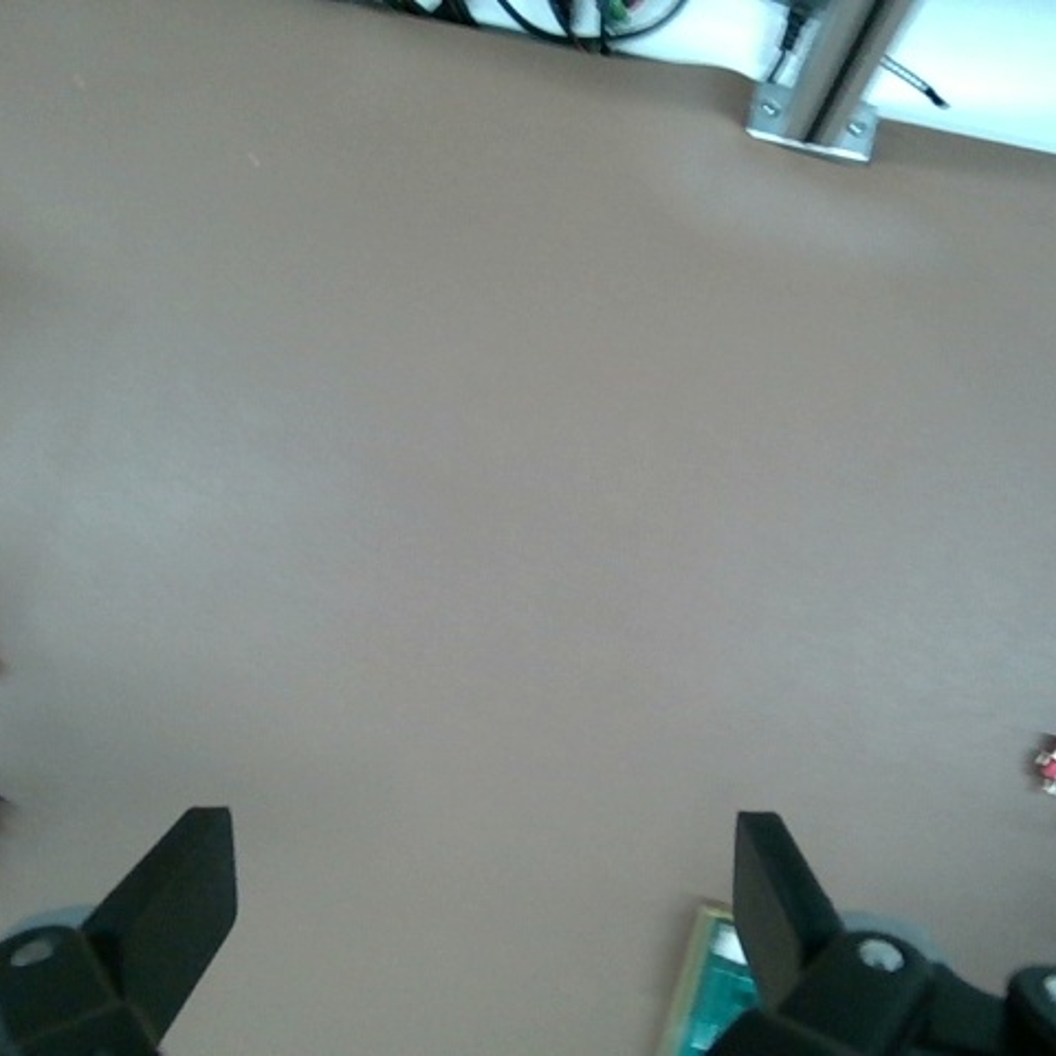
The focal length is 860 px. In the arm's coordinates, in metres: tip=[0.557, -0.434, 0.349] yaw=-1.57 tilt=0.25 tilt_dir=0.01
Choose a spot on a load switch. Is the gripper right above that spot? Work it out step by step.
Load switch: at (709, 995)
Going straight down, the gripper lands at: (526, 735)
Error right in the image: about 0.099 m
Error up in the image: about -0.141 m
Image right, in the arm's axes = (cos(yaw), sin(yaw)) = (cos(-1.57), sin(-1.57)) = (0.001, -1.000)
Image up, in the arm's axes = (-sin(yaw), cos(yaw)) = (1.000, 0.001)
Move = error right * image right + error up * image up = 0.099 * (0.001, -1.000) + (-0.141) * (1.000, 0.001) = (-0.141, -0.099) m
Goal = tip + move = (0.557, -0.434) + (-0.141, -0.099) = (0.416, -0.533) m
Distance to move = sqrt((-0.141)^2 + (-0.099)^2) = 0.172 m
Lined up (within 0.02 m)? 0.172 >= 0.02, so no
